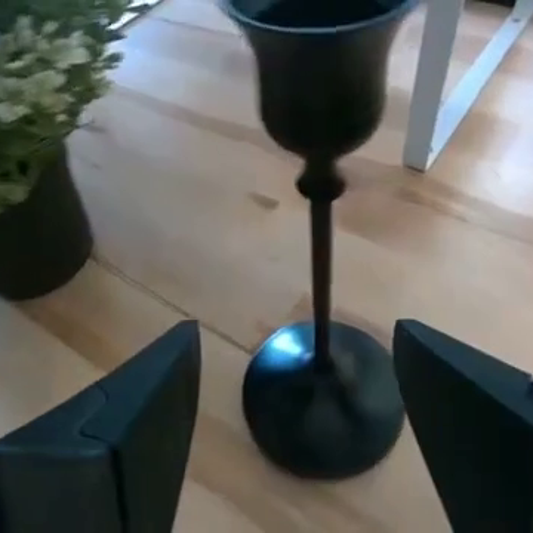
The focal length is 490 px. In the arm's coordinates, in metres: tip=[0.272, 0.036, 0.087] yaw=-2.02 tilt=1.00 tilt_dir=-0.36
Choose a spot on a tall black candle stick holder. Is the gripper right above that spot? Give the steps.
Tall black candle stick holder: at (322, 406)
Going straight down, the gripper lands at: (329, 464)
Error right in the picture ≈ -0.001 m
Error up in the picture ≈ 0.021 m
Picture right, in the arm's axes = (cos(yaw), sin(yaw)) = (cos(-2.02), sin(-2.02)) = (-0.434, -0.901)
Picture up, in the arm's axes = (-sin(yaw), cos(yaw)) = (0.901, -0.434)
Move = error right * picture right + error up * picture up = -0.001 * (-0.434, -0.901) + 0.021 * (0.901, -0.434) = (0.019, -0.008) m
Target = tip + move = (0.272, 0.036) + (0.019, -0.008) = (0.291, 0.028) m
Distance to move = sqrt(0.019^2 + (-0.008)^2) = 0.021 m
Lined up (within 0.02 m)? 0.021 >= 0.02, so no
